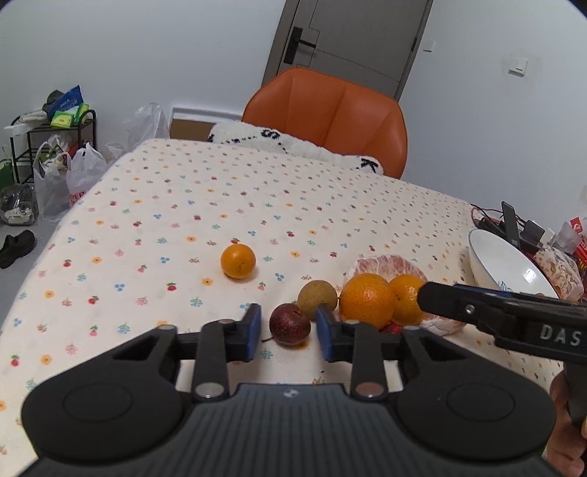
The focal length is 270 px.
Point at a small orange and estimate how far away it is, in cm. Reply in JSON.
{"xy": [237, 261], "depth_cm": 19.0}
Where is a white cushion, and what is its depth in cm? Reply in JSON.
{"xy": [294, 143], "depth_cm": 69.3}
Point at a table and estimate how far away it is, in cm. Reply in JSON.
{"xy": [165, 220], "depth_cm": 22.8}
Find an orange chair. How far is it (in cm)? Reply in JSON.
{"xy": [330, 117], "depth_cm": 76.1}
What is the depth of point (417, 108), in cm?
139.5
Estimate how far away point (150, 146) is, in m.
0.348
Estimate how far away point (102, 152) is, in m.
1.312
